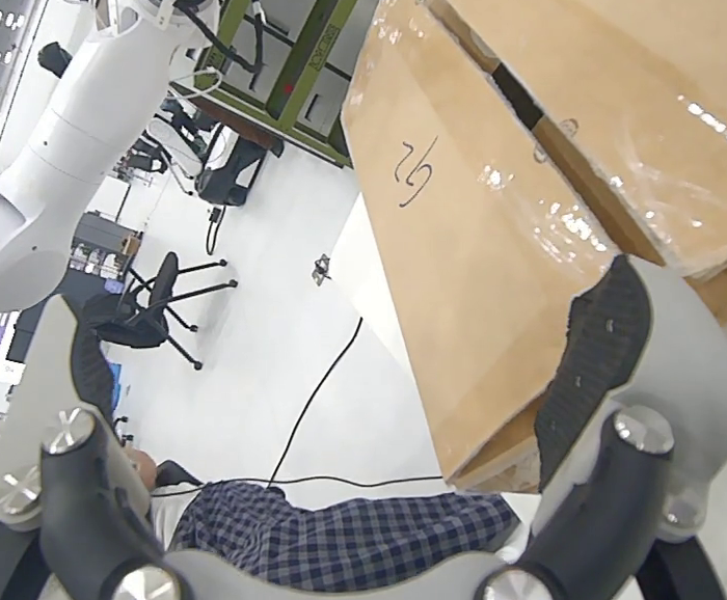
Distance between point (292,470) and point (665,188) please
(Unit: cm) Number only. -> 190.8
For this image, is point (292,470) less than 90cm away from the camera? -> no
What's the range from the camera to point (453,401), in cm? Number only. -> 19.8
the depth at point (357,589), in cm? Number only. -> 60.5
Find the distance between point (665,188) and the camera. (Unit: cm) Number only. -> 14.1
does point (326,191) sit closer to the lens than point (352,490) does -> no
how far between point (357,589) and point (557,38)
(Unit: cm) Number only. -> 61.7
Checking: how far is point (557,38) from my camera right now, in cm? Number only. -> 18.8
